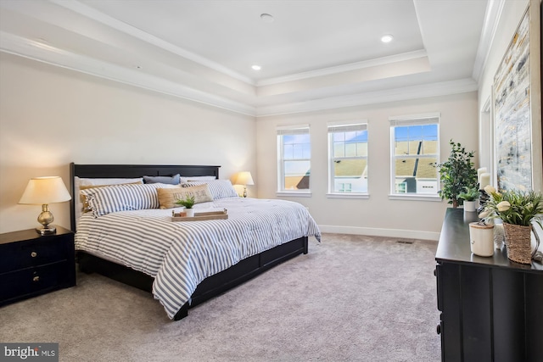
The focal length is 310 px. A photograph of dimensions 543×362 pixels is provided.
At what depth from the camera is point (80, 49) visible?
3355 mm

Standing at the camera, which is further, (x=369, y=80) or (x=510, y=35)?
(x=369, y=80)

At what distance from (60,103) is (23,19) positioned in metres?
1.00

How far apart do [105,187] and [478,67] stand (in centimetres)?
479

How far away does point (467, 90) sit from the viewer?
4.70 m

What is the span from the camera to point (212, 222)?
2904 mm

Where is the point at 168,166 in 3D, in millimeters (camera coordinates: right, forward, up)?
(-1526, 4590, 214)

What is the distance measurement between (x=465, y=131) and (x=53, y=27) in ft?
17.6

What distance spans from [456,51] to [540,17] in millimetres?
2445

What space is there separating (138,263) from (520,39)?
121 inches

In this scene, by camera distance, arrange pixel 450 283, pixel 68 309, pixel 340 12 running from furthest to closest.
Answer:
pixel 340 12, pixel 68 309, pixel 450 283

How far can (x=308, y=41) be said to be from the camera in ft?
12.7

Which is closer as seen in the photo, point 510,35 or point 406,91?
point 510,35

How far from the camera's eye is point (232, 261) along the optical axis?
2900mm

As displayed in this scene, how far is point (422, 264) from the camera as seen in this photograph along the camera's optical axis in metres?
3.76

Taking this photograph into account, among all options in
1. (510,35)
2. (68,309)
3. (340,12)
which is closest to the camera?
(510,35)

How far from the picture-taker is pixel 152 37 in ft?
12.0

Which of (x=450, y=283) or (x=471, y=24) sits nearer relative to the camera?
(x=450, y=283)

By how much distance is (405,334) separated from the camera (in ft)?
7.29

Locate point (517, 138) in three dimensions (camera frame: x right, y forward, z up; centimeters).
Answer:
(141, 177, 24)

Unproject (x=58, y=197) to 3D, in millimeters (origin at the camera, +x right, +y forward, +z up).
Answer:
(-2093, 3041, -158)

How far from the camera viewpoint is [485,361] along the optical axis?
1350mm

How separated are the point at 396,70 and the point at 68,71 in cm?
424
